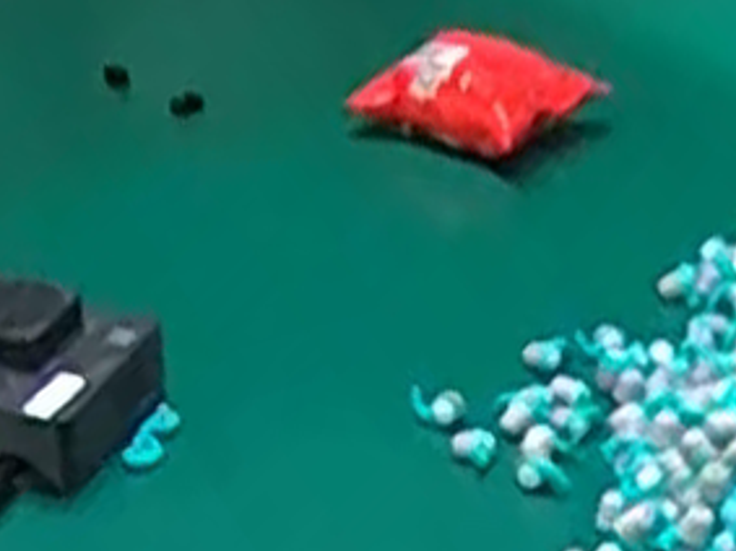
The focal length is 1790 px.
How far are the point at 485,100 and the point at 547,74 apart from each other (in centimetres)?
3.3

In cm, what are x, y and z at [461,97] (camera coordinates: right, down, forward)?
(4.4, -8.6, 87.4)

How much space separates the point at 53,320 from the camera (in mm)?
660

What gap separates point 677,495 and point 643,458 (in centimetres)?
2.7

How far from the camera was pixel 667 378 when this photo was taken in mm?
680

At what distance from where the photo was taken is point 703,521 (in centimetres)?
57.9

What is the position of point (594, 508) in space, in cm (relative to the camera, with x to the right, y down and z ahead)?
(7.6, 7.9, 61.3)

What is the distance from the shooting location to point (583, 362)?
27.23 inches

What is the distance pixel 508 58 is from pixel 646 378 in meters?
0.236

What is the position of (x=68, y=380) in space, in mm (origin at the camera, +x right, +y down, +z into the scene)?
(-108, 38, 639)

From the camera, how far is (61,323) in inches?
26.03

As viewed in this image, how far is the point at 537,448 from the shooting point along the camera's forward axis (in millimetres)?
646

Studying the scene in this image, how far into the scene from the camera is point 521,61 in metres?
0.871

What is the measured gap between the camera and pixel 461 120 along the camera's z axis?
87.4 cm

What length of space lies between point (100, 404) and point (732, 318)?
25.1 cm

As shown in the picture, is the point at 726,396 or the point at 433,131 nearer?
the point at 726,396

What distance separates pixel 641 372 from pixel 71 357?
213 mm

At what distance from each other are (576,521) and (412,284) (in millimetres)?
370

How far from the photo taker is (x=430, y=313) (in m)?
0.963
